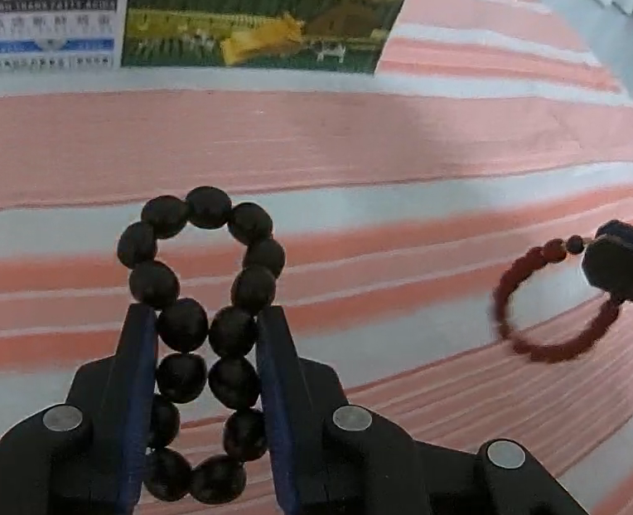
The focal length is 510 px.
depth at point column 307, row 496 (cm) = 7.1
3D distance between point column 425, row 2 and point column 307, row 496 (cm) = 52.0
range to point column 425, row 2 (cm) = 48.2
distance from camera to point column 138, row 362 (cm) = 9.4
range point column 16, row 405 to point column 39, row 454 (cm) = 11.8
